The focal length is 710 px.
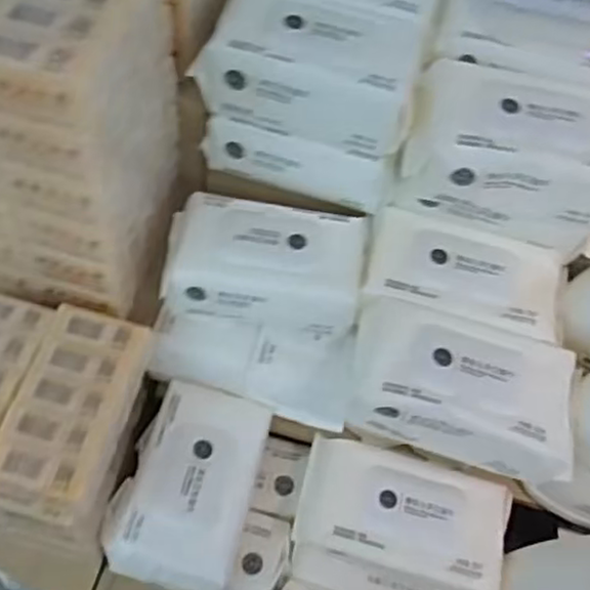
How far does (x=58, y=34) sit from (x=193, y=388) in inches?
14.37

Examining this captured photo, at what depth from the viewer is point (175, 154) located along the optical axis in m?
0.72

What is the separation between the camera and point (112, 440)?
2.044 feet

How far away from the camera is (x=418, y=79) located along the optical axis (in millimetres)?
648

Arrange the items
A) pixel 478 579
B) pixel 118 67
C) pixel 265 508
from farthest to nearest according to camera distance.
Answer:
pixel 265 508, pixel 478 579, pixel 118 67

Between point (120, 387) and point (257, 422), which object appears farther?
point (257, 422)

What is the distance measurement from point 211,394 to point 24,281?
21.6 centimetres

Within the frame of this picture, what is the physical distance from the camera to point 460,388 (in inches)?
23.70

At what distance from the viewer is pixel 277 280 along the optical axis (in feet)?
2.19

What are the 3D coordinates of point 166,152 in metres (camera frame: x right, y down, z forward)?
(-0.132, -0.145, 0.708)

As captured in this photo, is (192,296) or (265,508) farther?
(265,508)

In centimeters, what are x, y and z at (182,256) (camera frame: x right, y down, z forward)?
(-10.7, -3.6, 66.0)

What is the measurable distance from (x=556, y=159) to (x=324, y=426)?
0.33 meters

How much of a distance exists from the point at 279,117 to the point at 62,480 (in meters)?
0.37

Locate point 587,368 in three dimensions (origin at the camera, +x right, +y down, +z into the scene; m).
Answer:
(0.273, 0.069, 0.682)

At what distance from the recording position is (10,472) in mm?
572

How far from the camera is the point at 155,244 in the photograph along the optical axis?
0.74 m

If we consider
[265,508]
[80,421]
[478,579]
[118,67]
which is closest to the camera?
[118,67]

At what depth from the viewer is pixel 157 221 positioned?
28.92 inches

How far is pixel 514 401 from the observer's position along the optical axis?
602 millimetres

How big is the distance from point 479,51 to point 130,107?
0.33 metres

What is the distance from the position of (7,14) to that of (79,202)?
141mm

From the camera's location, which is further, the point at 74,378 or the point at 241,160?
the point at 241,160
